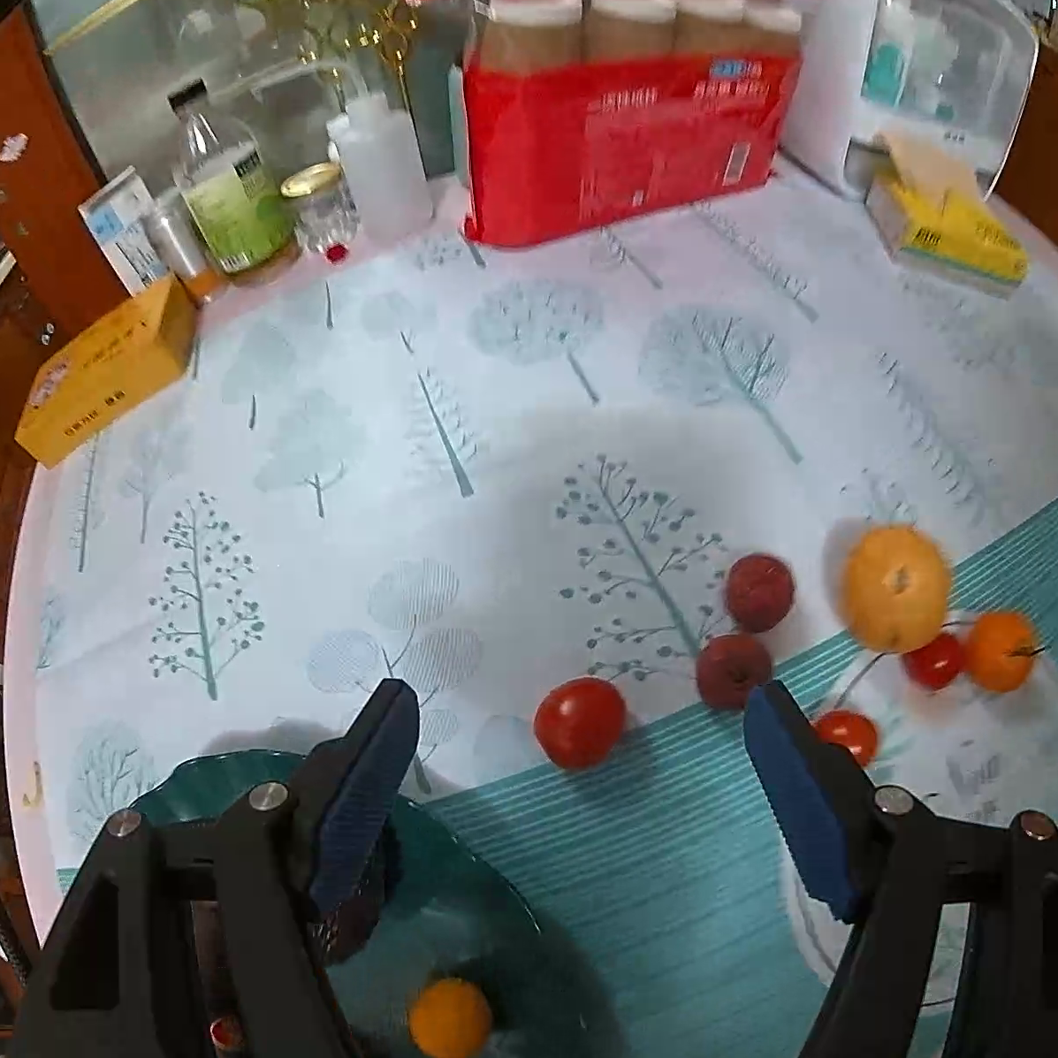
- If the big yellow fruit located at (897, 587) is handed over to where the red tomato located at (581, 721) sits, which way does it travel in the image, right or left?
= left
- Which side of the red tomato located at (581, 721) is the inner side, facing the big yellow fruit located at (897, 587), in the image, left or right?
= right
